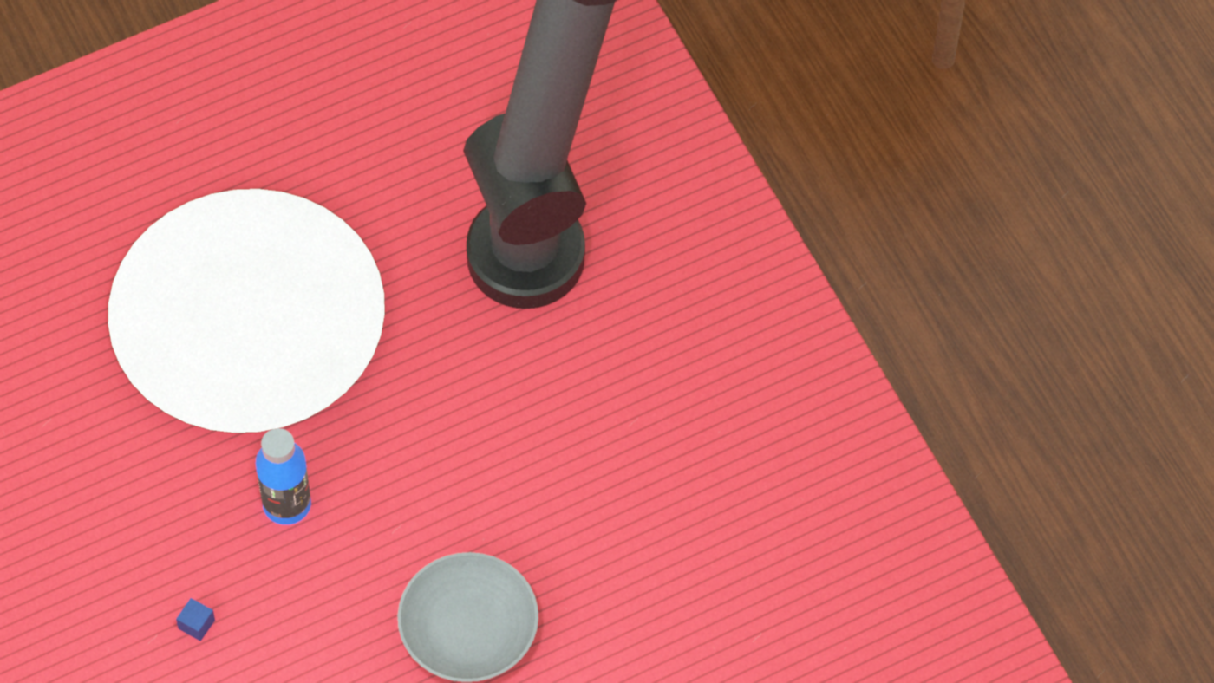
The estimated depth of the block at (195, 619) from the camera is 3.44m.
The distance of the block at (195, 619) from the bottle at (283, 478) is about 0.16m.
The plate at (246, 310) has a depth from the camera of 3.62m.
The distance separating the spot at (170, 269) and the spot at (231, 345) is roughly 0.10m.
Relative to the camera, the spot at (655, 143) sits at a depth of 3.72m.
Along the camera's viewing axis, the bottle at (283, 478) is 3.43m out.
